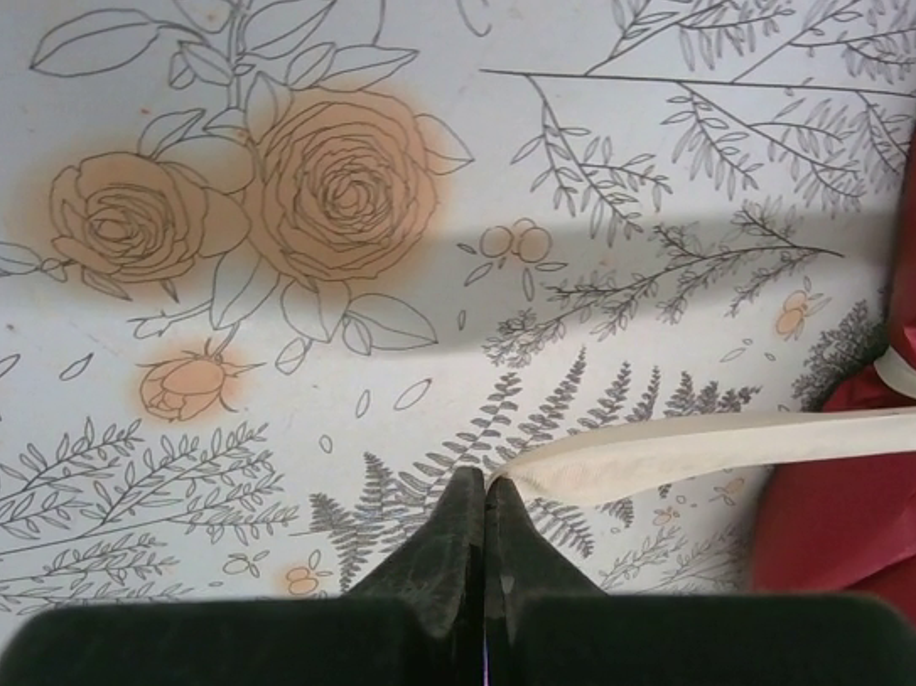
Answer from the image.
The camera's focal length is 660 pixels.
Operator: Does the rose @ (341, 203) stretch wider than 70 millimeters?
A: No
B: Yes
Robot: A
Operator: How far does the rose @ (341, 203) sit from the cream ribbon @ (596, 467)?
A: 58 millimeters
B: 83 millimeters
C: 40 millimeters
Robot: B
